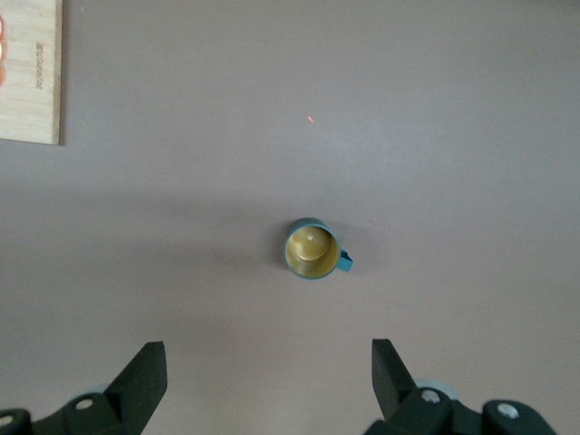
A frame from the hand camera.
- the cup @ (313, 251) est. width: 0.091 m.
